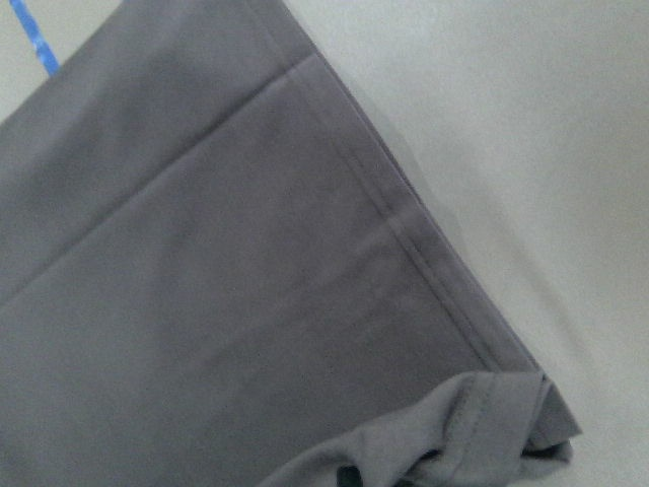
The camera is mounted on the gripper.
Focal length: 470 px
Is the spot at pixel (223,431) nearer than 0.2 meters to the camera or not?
No

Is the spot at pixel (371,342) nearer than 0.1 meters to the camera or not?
No

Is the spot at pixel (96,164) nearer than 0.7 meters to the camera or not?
Yes

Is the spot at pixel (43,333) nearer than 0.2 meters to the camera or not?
No

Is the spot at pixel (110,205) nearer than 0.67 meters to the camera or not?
Yes

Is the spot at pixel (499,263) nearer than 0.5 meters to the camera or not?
Yes

